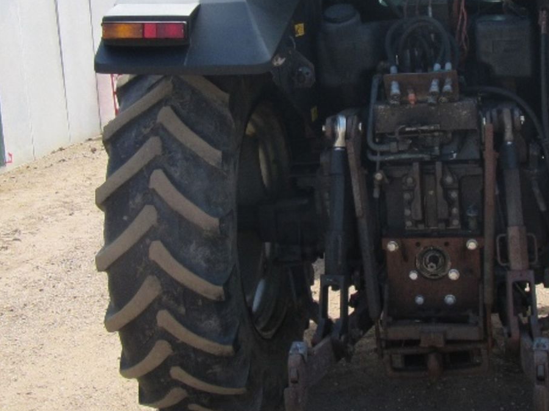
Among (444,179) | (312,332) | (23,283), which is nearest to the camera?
(444,179)

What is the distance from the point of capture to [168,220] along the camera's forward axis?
10.1ft

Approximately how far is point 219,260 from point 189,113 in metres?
0.51

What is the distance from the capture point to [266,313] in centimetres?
374

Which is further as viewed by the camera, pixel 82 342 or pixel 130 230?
pixel 82 342

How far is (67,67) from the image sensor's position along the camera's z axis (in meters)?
11.3

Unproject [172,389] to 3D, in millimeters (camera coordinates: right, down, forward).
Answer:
(-349, 641, 3272)

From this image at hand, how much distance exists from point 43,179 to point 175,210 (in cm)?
678

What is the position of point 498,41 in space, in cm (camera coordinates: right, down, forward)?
(82, -60, 318)

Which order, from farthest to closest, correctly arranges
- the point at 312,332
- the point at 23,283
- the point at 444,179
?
the point at 23,283 > the point at 312,332 > the point at 444,179

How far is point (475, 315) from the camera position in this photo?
2.99 metres

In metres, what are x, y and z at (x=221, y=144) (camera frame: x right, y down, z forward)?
(-0.18, -0.21, 3.10)

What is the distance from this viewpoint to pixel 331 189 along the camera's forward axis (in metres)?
3.01

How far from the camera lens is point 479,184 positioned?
2.95 metres

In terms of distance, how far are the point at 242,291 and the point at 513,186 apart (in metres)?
1.04

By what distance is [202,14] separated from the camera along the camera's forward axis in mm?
3029

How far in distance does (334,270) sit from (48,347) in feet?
7.91

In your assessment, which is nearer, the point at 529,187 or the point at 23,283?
the point at 529,187

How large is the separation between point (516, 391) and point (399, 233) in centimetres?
106

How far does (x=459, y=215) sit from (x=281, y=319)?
1.09 meters

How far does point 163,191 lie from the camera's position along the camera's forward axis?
120 inches

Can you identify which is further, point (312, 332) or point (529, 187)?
point (312, 332)

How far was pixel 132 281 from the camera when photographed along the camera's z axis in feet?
10.3
